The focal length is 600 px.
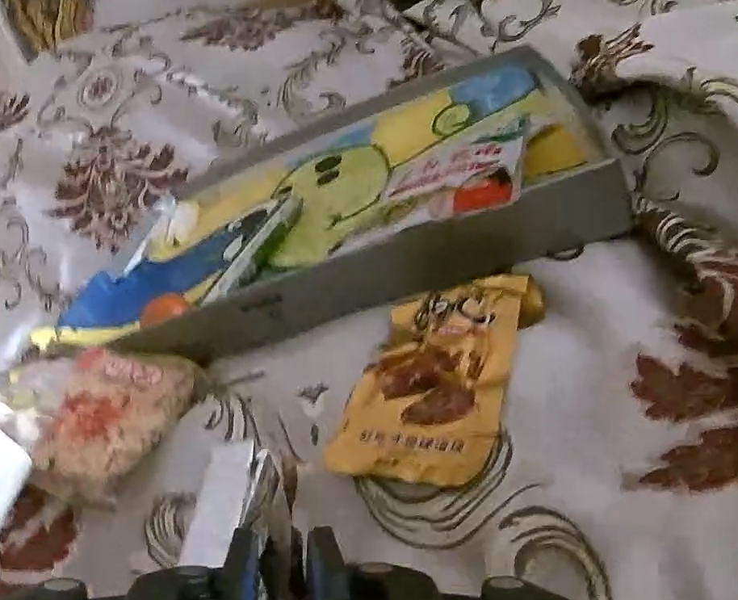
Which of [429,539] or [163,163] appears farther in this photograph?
[163,163]

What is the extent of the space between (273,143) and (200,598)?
0.471 meters

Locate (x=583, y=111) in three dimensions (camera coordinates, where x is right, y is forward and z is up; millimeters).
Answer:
(118, 303, 105)

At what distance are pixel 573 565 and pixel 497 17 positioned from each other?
0.513m

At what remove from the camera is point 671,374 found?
18.6 centimetres

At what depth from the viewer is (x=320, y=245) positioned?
0.381 m

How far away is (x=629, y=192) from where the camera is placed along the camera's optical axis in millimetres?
250

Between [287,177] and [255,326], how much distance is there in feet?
0.781

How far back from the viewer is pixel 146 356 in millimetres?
310

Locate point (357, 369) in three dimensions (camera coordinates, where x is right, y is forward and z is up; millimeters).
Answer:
(-5, 251, -29)

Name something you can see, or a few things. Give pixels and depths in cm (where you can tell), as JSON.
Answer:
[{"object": "yellow packet", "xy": [441, 388], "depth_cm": 21.8}, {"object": "dark snack", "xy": [274, 509]}, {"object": "tray", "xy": [392, 266], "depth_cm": 27.7}]

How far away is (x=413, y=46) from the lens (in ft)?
1.941

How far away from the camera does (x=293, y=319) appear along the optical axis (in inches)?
11.78

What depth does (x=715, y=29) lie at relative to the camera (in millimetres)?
260

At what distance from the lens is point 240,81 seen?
622mm

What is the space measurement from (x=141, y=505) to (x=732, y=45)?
358 mm

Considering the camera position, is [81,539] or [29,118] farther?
[29,118]

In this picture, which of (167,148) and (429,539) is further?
(167,148)
